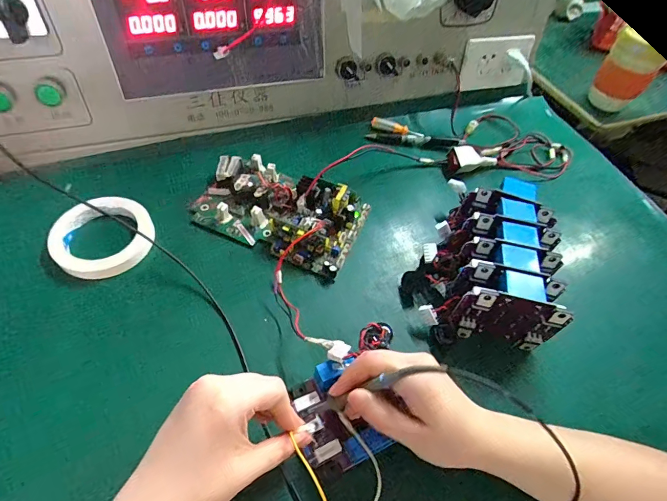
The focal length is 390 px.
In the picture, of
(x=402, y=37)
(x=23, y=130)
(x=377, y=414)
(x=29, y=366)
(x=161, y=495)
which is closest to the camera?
(x=161, y=495)

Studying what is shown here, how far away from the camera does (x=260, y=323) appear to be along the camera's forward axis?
40.5cm

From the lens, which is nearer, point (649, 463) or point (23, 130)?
point (649, 463)

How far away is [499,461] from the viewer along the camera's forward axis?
0.293 m

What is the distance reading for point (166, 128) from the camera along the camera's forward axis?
0.516m

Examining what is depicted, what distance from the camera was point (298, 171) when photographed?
594 mm

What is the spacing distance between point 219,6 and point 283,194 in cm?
22.6

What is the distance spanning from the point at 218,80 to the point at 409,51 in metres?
0.272

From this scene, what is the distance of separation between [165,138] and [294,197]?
19.9 centimetres

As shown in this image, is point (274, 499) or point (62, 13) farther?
point (62, 13)

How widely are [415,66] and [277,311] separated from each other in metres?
0.416

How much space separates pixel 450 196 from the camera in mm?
522

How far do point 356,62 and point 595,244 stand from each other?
0.403m

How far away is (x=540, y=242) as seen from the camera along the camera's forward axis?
408mm

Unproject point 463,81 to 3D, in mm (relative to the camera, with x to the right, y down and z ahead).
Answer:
(207, -269, 619)

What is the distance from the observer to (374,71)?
557 millimetres

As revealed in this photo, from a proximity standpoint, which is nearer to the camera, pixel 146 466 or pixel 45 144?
pixel 146 466

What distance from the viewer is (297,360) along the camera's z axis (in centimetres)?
38.2

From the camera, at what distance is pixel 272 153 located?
0.573m

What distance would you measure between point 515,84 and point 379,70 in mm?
242

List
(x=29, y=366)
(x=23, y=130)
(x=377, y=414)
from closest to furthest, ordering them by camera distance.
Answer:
(x=377, y=414)
(x=29, y=366)
(x=23, y=130)

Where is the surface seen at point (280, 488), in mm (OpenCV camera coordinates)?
(-44, 197, 321)

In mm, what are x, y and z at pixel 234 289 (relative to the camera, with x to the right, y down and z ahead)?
(-109, 43, 427)
